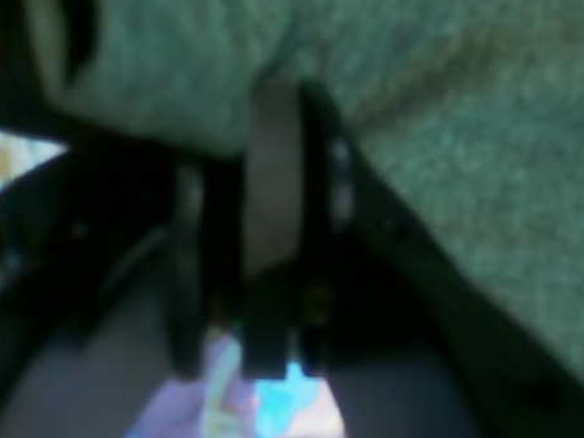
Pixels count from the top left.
**Depth-wise, which is further back, the spot at x=25, y=126 or the spot at x=479, y=199?**
The spot at x=479, y=199.

**Which is nearer to the camera, would you say: the spot at x=36, y=77 or the spot at x=58, y=369?**
The spot at x=58, y=369.

**Find the distance between the spot at x=188, y=37 and the camera. Round it. Spell it out.**
Ten centimetres.

**How far is the spot at x=188, y=37 away from the spot at x=25, y=126? Round it. Spell it out.**
Three centimetres.

**Which is at less depth: the spot at x=469, y=3 or the spot at x=12, y=419?**
The spot at x=12, y=419.

